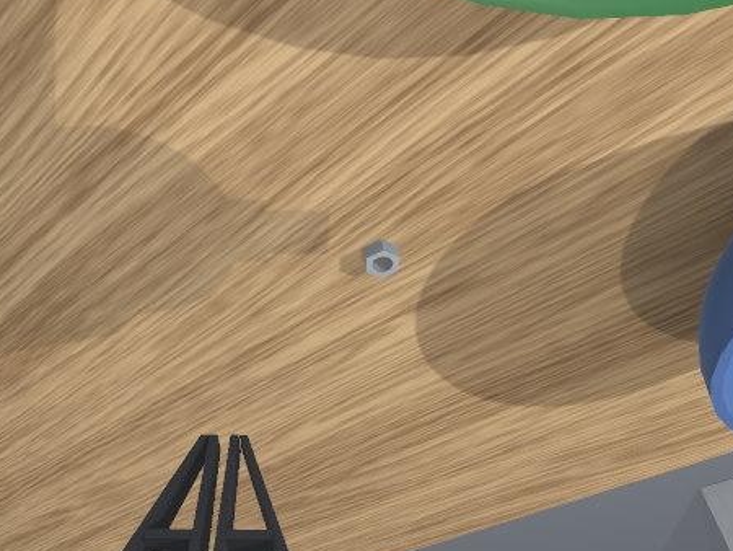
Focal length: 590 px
The camera is separated from the nut at 381,251 by 0.171 meters.
The range from the camera to the point at 582,266 is 0.188 meters.
The depth of the point at 473,281 is 0.189 meters.
